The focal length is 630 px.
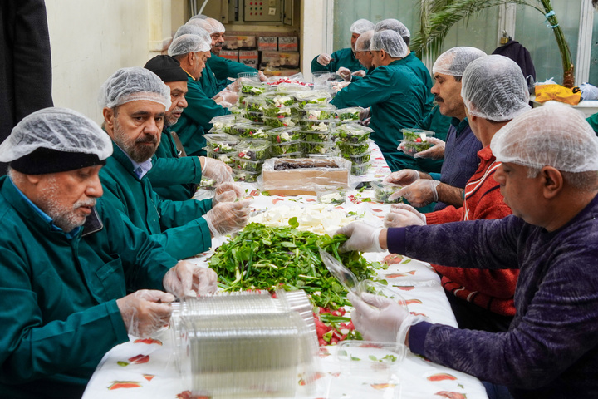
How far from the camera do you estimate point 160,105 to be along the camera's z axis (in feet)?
9.90

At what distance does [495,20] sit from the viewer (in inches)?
395

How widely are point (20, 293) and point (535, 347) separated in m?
1.48

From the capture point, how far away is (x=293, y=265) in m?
2.49

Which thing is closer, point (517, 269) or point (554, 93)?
point (517, 269)

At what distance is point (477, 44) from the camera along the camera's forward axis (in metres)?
10.2

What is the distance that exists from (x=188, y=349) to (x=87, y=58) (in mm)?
4382

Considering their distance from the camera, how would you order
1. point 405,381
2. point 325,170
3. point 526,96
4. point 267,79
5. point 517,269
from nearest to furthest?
1. point 405,381
2. point 517,269
3. point 526,96
4. point 325,170
5. point 267,79

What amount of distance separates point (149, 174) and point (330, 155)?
1.35 metres

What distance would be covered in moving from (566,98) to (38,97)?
7.20m

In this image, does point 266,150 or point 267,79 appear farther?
point 267,79

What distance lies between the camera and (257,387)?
1.71m

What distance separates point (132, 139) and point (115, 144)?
0.08m

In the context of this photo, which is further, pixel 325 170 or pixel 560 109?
pixel 325 170

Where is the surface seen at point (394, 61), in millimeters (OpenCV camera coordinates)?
(957, -1372, 6238)

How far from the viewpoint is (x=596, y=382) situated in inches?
72.1

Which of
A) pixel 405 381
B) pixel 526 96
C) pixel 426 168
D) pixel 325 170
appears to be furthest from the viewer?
pixel 426 168

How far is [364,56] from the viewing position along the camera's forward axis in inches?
286

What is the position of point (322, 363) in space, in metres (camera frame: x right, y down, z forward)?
(0.07, 0.51, 1.92)

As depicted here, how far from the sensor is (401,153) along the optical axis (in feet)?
19.5

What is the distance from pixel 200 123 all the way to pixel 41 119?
349cm

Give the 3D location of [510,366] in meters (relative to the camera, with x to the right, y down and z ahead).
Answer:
(0.61, 0.49, 1.82)

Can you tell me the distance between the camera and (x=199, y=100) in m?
5.23
